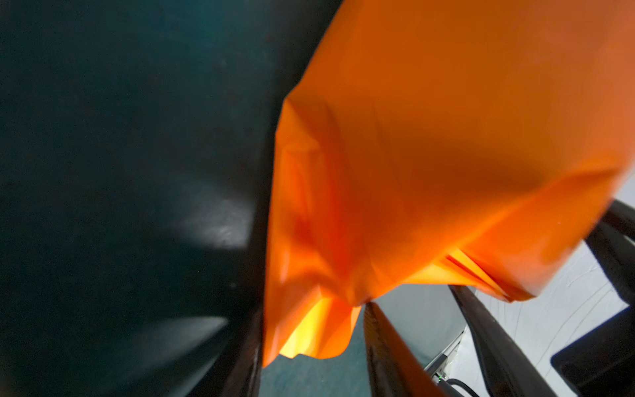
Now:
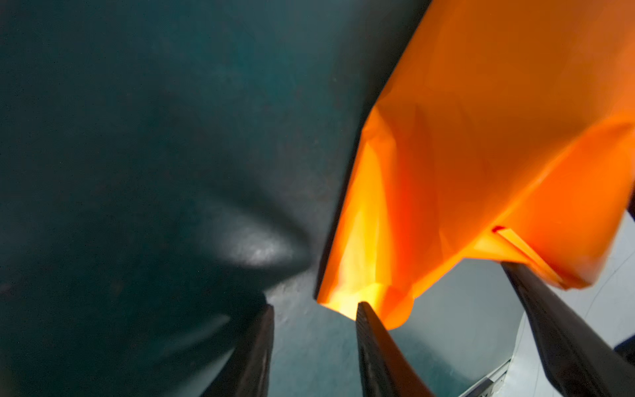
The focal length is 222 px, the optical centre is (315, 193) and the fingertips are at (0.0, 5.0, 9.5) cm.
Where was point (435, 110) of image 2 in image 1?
[347, 114]
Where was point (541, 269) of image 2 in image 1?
[488, 286]
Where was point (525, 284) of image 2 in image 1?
[467, 306]
